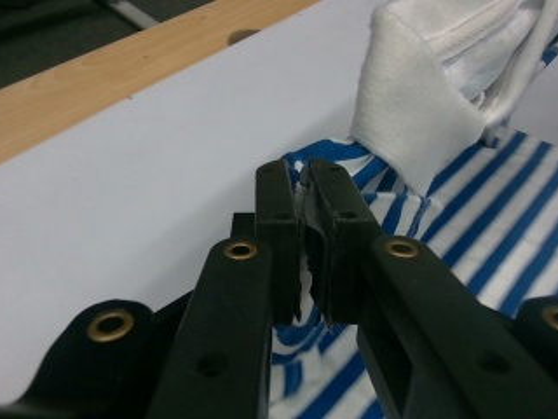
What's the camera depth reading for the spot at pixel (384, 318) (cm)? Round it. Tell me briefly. Approximately 7 cm.
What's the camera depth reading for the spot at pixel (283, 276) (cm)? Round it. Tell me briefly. Approximately 8 cm.
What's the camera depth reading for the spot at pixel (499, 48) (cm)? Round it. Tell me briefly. Approximately 16 cm.
